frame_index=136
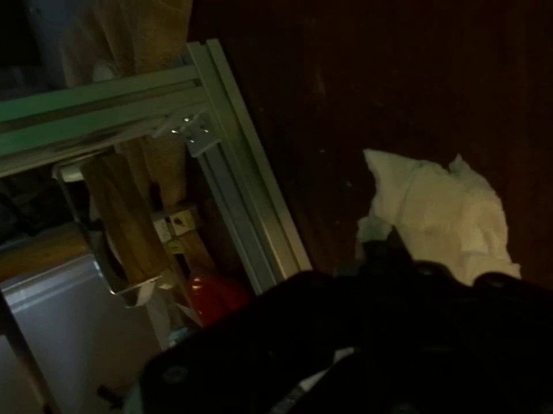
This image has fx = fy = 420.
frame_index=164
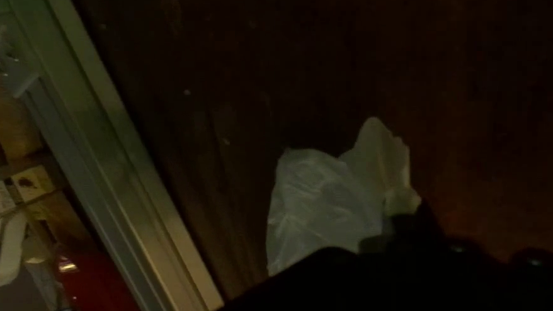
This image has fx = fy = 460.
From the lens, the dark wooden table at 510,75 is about fifteen centimetres away.
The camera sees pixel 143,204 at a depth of thirty-six centimetres.
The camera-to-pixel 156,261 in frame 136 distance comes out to forty-one centimetres.
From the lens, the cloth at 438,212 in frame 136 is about sixteen centimetres away.
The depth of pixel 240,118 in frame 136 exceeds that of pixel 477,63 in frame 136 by nineteen centimetres.
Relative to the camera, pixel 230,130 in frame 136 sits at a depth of forty-four centimetres.
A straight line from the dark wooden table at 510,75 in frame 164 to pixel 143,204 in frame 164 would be twenty-nine centimetres long.
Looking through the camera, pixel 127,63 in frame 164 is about thirty-three centimetres away.
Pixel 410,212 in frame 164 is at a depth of fifteen centimetres.
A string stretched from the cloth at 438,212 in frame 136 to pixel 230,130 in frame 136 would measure thirty-one centimetres.
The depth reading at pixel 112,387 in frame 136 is one hundred ninety-eight centimetres.
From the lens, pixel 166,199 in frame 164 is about thirty-eight centimetres away.
